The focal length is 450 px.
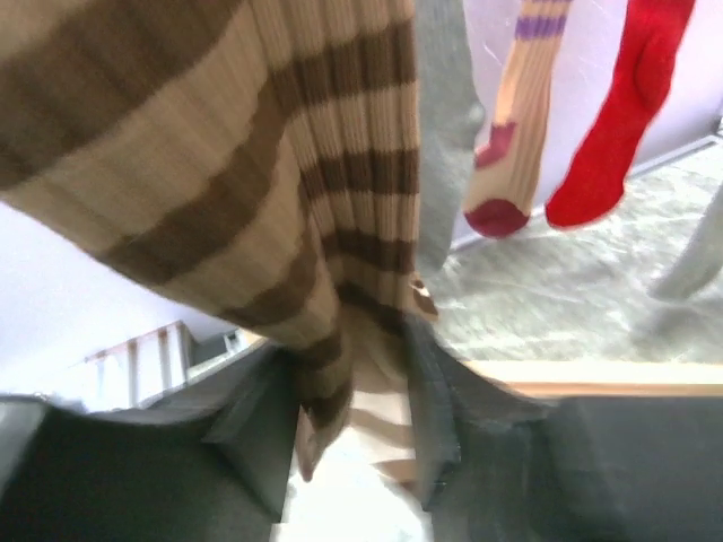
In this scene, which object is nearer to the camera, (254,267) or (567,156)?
(254,267)

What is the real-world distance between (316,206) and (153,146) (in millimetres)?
49

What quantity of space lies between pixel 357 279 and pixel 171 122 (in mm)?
72

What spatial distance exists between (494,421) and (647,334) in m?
0.388

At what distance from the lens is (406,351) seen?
134mm

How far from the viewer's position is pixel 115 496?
0.147 ft

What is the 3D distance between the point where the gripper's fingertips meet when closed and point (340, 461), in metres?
0.217

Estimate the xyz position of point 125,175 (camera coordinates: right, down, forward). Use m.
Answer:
(-0.038, -0.014, 0.068)

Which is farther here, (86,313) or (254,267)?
(86,313)

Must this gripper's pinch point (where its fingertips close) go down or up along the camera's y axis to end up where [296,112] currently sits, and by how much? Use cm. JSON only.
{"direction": "up", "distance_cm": 5.2}

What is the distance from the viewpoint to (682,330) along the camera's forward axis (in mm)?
358

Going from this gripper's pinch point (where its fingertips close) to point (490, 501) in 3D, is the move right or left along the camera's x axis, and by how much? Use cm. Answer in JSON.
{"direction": "right", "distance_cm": 1.9}

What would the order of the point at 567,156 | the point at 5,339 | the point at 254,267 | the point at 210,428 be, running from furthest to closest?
1. the point at 567,156
2. the point at 5,339
3. the point at 254,267
4. the point at 210,428

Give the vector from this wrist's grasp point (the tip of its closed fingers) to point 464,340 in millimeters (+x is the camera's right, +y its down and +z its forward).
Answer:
(87, 43, 234)

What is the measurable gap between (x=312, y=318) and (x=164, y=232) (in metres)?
0.043

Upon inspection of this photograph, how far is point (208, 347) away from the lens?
435 mm

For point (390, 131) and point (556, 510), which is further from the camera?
point (390, 131)

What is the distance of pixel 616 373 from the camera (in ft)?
1.002

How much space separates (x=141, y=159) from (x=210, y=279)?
2.6cm

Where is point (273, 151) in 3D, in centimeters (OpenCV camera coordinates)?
(-1.9, -2.3, 8.9)

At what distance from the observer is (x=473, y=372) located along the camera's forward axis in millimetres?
95

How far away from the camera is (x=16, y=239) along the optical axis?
337 millimetres

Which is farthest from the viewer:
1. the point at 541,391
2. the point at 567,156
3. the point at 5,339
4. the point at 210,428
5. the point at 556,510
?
the point at 567,156

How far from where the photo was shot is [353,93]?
0.309ft

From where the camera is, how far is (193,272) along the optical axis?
0.083 metres

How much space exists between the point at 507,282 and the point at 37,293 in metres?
0.413

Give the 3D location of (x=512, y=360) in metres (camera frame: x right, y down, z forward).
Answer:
(0.116, 0.075, 0.362)
